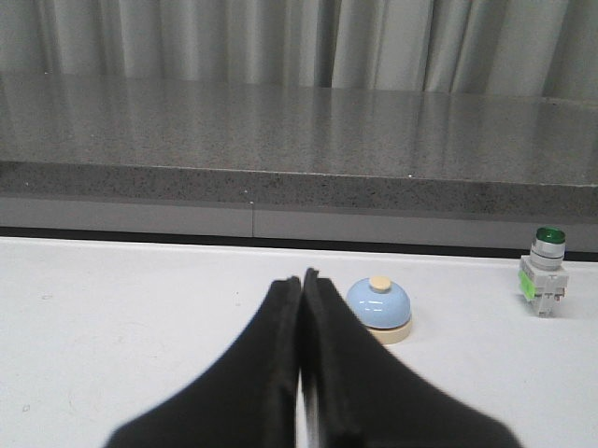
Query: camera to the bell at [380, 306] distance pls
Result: 39.5cm
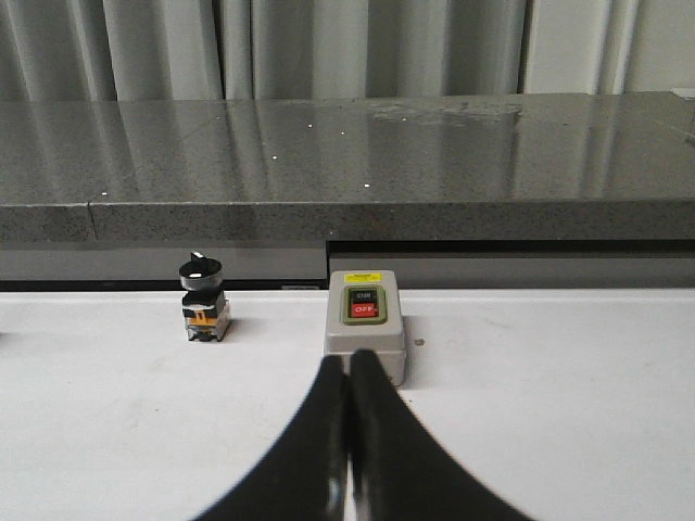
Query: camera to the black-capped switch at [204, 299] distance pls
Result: 44.6cm
